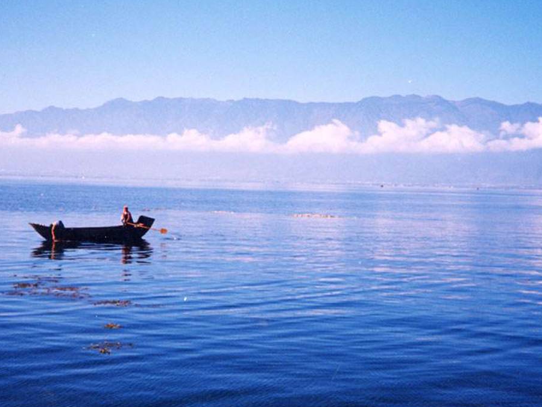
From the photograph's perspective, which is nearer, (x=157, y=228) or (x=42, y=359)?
(x=42, y=359)

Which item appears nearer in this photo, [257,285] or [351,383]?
[351,383]

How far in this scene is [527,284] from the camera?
30835 millimetres

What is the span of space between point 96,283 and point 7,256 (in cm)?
1089

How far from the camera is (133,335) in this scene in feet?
57.9

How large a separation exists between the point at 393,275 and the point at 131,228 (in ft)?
66.8

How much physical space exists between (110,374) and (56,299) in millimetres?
9750

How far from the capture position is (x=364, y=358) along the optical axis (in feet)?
53.2

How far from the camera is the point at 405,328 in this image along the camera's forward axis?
1988 centimetres

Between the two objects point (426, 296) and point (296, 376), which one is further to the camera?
point (426, 296)

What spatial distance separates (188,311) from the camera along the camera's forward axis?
2146 cm

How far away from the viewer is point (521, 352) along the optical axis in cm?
1742

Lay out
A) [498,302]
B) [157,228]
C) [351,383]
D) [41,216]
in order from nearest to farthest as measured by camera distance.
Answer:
[351,383]
[498,302]
[157,228]
[41,216]

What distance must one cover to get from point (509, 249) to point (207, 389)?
40.8m

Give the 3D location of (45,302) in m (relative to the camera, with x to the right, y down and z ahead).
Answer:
(-8.00, 3.53, 22.00)

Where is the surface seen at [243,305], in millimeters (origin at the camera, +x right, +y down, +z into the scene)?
(-1025, 3744, 23060)

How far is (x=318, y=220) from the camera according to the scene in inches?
3149

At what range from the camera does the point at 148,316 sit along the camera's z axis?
20.6m

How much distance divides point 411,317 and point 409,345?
163 inches

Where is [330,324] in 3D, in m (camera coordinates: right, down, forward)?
(1.91, 3.88, 20.18)

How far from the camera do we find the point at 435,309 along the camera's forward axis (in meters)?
23.4

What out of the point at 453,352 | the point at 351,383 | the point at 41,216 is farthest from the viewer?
the point at 41,216

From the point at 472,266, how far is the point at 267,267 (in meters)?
12.3
